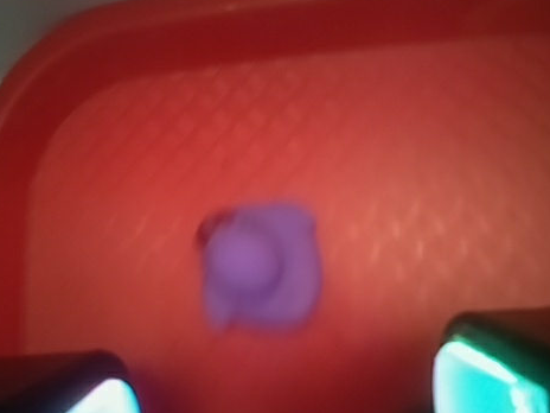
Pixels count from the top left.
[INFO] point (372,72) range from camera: 12.0 centimeters
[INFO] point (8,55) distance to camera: 14.9 centimeters
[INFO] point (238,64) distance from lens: 12.9 centimeters
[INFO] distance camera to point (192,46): 12.7 centimeters
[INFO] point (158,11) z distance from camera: 12.3 centimeters
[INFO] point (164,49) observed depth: 12.8 centimeters
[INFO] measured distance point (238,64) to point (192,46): 1.6 centimeters
